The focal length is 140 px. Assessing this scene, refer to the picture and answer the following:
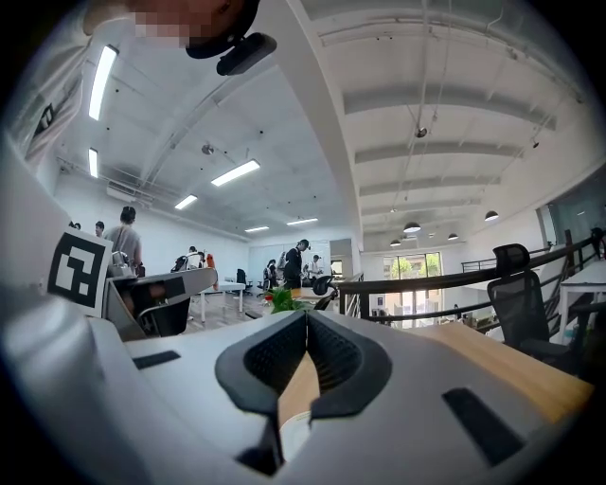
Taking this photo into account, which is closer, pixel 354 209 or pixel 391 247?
pixel 354 209

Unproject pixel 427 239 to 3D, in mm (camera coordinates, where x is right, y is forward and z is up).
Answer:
(5487, 5348, 60)

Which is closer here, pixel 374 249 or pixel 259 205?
pixel 259 205

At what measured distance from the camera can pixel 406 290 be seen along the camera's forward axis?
745 millimetres

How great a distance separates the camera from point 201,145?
89.65 inches

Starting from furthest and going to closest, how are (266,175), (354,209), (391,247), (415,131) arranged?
(391,247), (266,175), (354,209), (415,131)

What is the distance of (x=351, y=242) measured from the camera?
5.365 metres

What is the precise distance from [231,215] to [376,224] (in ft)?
20.870

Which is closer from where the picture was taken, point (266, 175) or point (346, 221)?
point (266, 175)

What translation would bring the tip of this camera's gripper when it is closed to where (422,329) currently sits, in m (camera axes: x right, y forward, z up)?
(0.620, 0.450, -0.416)

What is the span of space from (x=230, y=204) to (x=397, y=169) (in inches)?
222.46

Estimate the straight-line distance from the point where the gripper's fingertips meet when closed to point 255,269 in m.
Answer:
6.538

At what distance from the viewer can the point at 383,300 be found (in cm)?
630.3

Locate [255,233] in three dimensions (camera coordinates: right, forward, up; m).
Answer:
(-2.378, 6.347, 0.324)

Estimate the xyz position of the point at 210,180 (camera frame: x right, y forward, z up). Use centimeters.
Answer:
(-277.8, 349.1, 173.9)

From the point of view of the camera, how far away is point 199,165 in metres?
2.834

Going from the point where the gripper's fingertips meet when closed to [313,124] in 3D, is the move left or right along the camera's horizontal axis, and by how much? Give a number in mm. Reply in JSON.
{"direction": "right", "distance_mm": 60}

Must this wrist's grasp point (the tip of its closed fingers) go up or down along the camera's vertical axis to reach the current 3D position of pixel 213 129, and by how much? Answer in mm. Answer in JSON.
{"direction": "up", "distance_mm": 2140}

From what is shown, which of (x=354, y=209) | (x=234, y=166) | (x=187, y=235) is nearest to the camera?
(x=354, y=209)

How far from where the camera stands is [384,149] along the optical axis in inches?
107.26

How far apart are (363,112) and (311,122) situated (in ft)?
5.476

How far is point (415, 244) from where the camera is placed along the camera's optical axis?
5537mm

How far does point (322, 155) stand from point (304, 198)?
6.541ft

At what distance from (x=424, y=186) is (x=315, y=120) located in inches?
180.28

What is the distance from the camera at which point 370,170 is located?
3.397m

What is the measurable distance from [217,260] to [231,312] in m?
3.024

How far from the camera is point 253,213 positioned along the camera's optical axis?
19.351ft
